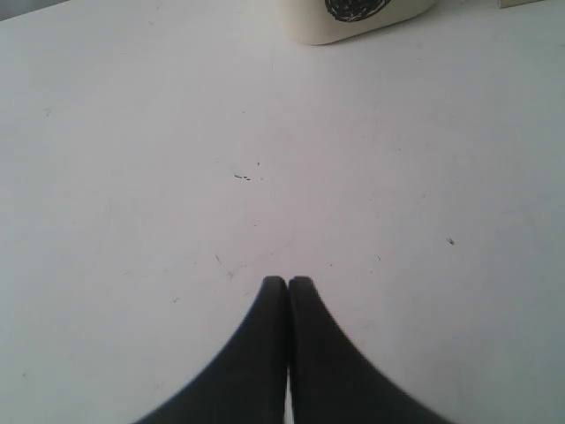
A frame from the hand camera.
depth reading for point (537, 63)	12.9 in.
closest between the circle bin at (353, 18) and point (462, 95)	Point (462, 95).
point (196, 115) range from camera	15.3 in.
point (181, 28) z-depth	20.2 in.
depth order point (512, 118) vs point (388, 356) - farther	Point (512, 118).
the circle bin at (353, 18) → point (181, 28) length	9.1 in.
